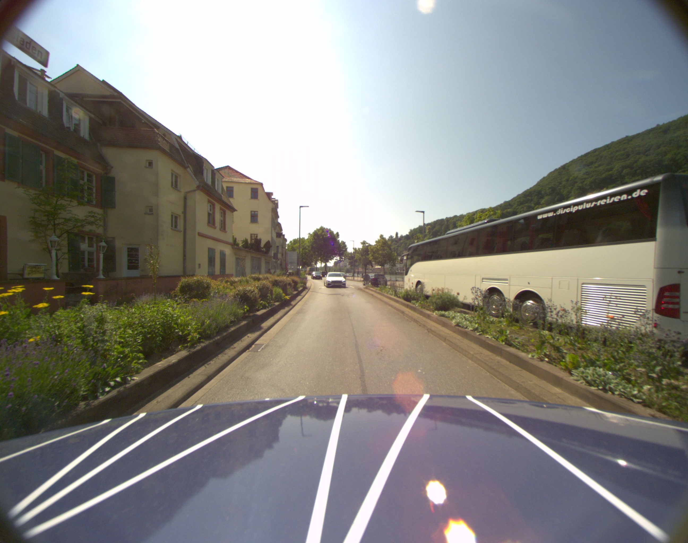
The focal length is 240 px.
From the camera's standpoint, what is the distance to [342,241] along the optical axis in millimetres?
74457

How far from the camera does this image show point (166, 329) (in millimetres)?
3826

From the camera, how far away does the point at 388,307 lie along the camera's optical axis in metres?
10.2

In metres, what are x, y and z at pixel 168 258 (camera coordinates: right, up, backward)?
(-10.35, 0.93, -14.16)

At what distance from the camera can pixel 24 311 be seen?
7.06m

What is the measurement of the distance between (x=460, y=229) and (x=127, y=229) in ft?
70.9

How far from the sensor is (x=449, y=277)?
10.8 metres

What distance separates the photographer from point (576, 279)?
216 inches

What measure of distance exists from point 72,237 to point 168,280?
395 centimetres

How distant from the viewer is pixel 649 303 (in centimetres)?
428

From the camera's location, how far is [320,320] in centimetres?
825

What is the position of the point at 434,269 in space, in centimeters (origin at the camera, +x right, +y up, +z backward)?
(455, 25, -1227)

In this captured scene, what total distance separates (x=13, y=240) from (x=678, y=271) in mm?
18666

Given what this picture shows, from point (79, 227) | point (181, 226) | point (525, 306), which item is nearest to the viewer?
point (525, 306)

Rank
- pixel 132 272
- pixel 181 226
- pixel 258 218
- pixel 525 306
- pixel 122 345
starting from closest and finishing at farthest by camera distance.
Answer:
pixel 122 345, pixel 525 306, pixel 132 272, pixel 181 226, pixel 258 218

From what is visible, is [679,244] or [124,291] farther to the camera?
[124,291]

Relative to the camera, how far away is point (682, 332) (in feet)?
12.8

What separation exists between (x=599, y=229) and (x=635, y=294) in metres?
3.45

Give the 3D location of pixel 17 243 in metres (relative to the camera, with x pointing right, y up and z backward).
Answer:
(-12.49, 1.17, -9.20)

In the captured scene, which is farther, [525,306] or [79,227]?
[79,227]

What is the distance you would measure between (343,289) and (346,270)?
1873 inches

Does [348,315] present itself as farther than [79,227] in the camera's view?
No

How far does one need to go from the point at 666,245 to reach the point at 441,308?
174 inches
